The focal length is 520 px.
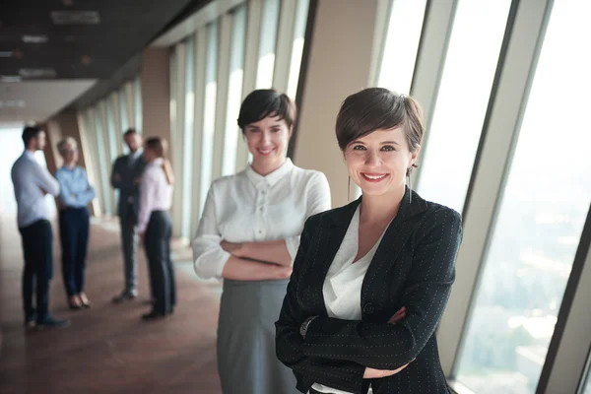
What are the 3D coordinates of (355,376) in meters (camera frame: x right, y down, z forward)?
(0.16, 0.48, 1.39)

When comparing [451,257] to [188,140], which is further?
[188,140]

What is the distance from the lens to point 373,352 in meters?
1.34

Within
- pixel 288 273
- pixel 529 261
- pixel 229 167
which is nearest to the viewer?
pixel 288 273

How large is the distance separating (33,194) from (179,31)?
487 cm

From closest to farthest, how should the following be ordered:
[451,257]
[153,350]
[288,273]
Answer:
[451,257]
[288,273]
[153,350]

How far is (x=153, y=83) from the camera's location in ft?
34.6

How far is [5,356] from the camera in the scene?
475cm

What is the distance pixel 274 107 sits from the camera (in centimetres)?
217

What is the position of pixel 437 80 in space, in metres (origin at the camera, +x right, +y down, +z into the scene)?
(0.97, -0.79, 3.54)

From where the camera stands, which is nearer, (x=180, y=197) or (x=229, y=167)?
(x=229, y=167)

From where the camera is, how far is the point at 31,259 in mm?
5199

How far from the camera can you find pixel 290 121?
88.5 inches

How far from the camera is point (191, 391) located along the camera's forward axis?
4.01m

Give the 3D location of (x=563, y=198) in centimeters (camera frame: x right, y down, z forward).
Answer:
(143, 1, 278)

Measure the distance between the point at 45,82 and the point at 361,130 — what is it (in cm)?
1412

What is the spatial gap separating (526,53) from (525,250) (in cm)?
111

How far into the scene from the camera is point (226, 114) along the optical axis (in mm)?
8180

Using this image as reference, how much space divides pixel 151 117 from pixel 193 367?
7.12 meters

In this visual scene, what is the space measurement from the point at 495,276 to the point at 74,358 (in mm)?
3665

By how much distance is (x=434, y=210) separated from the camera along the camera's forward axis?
4.67ft

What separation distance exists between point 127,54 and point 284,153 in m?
9.27

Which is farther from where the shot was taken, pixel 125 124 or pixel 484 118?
pixel 125 124
